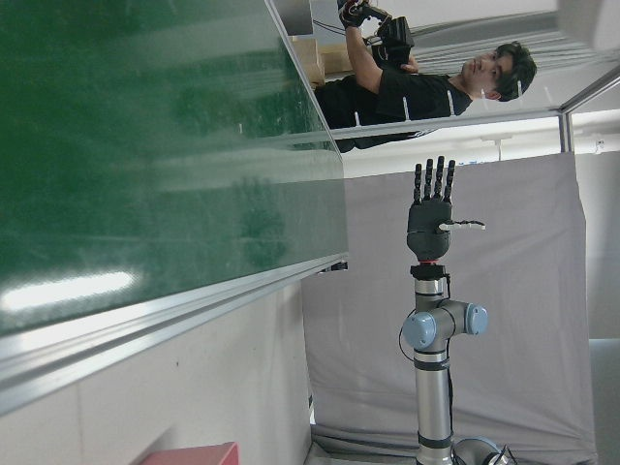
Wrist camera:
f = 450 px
### camera to pixel (89, 59) distance pls
In centimeters, please. Answer in JSON.
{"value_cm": 14}

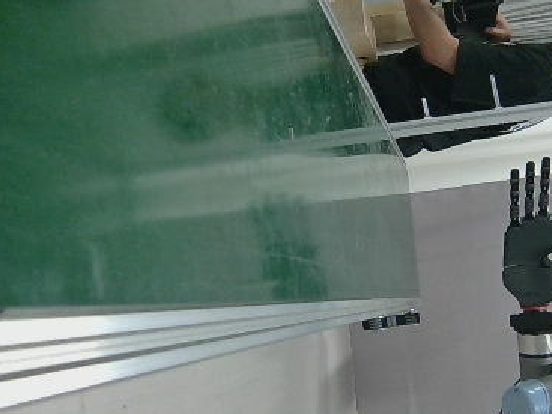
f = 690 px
### camera to pixel (509, 199) distance pls
In centimeters, please. Answer in JSON.
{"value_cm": 158}

